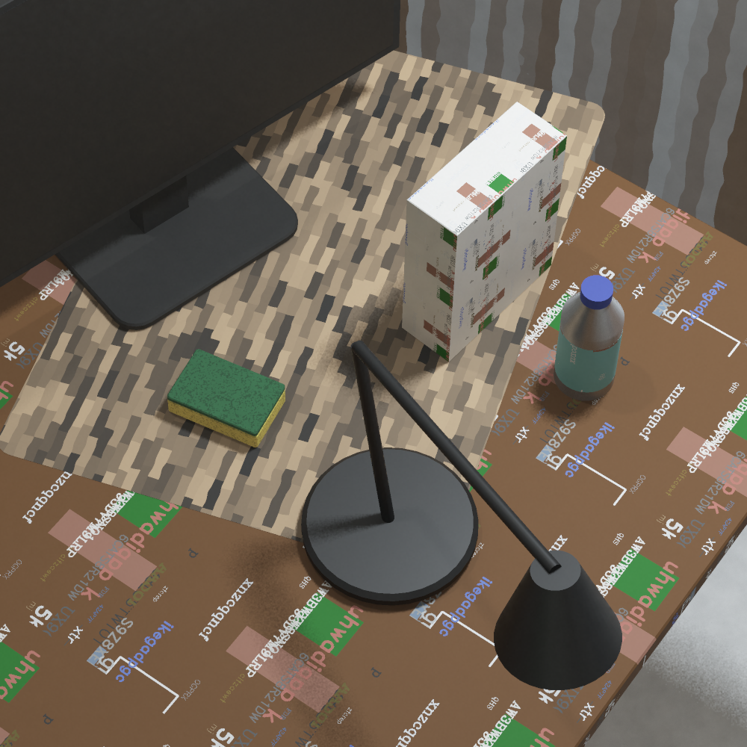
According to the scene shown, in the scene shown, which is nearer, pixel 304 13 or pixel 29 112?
pixel 29 112

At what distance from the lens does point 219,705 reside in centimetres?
217.0

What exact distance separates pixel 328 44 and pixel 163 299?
30.0cm

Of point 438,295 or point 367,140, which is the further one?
point 367,140

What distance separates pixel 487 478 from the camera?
2.304 meters

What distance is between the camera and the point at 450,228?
2208 millimetres

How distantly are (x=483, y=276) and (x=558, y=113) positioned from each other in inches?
12.24

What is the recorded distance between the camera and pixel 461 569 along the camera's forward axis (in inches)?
87.95

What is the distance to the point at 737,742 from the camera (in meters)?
2.956

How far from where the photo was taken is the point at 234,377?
233.1 cm

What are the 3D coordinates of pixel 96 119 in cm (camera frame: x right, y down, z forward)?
(-25.5, -23.4, 224.2)

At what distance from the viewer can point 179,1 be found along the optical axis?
7.221ft

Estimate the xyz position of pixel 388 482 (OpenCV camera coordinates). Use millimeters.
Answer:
(14, 102, 2279)

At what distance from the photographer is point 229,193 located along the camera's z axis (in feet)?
8.123

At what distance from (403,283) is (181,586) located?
1.190ft

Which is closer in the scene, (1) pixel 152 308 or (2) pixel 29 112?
(2) pixel 29 112

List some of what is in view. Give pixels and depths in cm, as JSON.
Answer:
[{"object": "bottle", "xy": [589, 341], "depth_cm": 227.0}, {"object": "sponge", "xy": [226, 397], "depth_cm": 231.9}]

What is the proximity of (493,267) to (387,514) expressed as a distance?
26.3 cm
